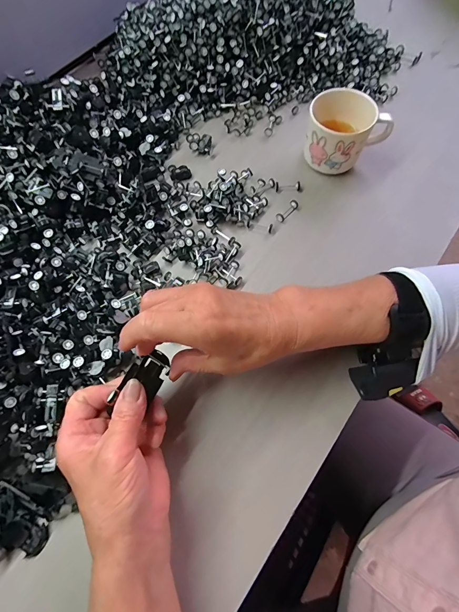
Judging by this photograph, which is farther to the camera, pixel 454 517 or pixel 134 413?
pixel 454 517

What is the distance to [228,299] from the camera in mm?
237

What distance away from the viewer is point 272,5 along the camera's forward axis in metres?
0.406

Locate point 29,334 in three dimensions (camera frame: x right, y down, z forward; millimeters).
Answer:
(-194, 27, 313)

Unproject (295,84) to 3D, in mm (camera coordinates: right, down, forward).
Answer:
(94, -314, 458)

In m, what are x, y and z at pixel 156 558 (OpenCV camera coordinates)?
(-0.049, 0.170, 0.217)

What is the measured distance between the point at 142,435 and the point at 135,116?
39.6 centimetres

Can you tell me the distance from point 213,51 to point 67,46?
3.203 ft

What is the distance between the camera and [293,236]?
38.2cm

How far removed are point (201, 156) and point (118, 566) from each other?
425 millimetres

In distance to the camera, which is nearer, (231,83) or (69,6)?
(231,83)

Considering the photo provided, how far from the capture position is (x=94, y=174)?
0.362m

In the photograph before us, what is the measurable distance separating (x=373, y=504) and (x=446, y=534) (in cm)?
17.2

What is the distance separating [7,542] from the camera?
10.31 inches

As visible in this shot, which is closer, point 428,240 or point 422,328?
point 422,328

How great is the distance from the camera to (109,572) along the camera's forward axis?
200 millimetres

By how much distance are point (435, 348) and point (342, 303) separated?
3.66 inches

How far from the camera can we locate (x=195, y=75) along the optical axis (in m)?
0.433

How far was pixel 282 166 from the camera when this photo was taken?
0.420m

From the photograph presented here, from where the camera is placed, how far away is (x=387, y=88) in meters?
0.450

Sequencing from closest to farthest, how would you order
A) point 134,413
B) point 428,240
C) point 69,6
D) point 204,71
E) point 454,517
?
1. point 134,413
2. point 454,517
3. point 428,240
4. point 204,71
5. point 69,6

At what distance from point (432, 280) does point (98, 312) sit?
12.18 inches

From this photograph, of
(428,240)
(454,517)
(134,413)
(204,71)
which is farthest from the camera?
(204,71)
